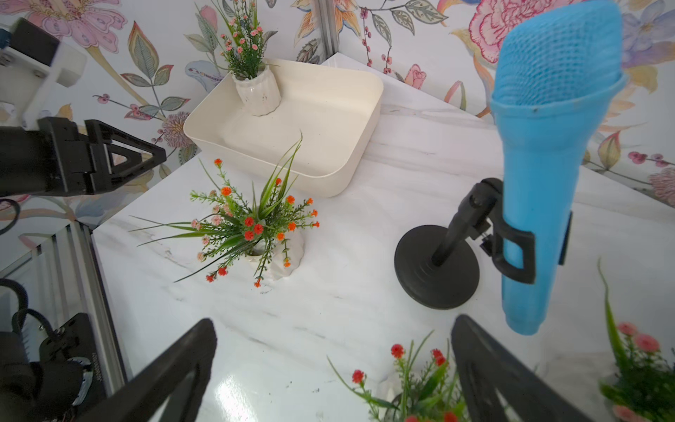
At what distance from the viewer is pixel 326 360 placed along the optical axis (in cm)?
31.0

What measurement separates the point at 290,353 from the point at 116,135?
1.021 feet

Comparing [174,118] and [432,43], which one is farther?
[174,118]

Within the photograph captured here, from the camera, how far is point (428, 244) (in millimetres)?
348

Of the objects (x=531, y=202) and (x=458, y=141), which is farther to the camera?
(x=458, y=141)

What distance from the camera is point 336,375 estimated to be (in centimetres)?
30.1

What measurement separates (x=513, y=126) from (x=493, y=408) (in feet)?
0.384

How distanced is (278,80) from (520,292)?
1.896ft

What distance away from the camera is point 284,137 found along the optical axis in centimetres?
52.3

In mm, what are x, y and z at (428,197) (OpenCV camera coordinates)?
(168, -8, 401)

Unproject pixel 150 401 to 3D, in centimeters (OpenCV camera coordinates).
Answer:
(-5.1, 5.3, 6.7)

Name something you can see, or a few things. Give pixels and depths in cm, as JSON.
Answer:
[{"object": "white ribbed pot", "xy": [257, 92], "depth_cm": 51.1}, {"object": "cream plastic storage box", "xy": [329, 178], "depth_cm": 36.3}, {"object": "table", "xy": [234, 396], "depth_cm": 30.6}]

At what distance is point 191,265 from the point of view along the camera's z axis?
1.343 ft

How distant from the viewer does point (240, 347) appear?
33.4 cm

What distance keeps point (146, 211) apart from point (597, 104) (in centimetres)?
62.6

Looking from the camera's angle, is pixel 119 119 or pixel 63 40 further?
pixel 119 119

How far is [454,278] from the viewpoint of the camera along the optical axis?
1.045 feet

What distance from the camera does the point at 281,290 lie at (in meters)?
0.364
